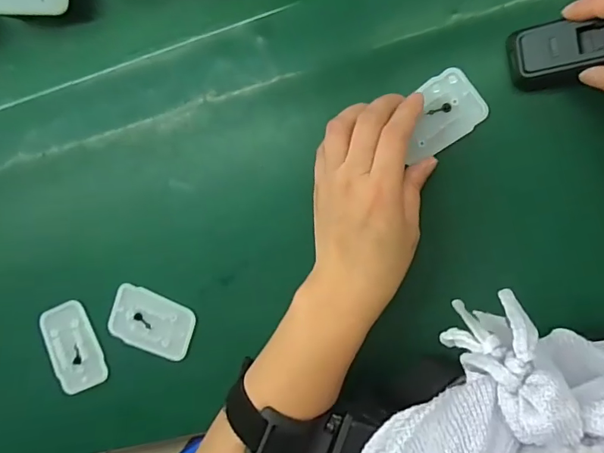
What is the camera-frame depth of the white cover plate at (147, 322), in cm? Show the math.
Edges: (112, 307), (191, 337)
Actual span across the line of sight ~ 6.8 cm
Apparent span = sqrt((191 - 112)**2 + (337 - 307)**2) = 85 px
Focal length ~ 460 px
Depth = focal length * actual span / apparent span = 460 * 6.8 / 85 = 36.8 cm
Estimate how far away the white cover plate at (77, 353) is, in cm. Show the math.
Edges: (55, 307), (89, 388)
Actual span across the line of sight ~ 7.3 cm
Apparent span = sqrt((89 - 55)**2 + (388 - 307)**2) = 88 px
Depth = focal length * actual span / apparent span = 460 * 7.3 / 88 = 38.2 cm
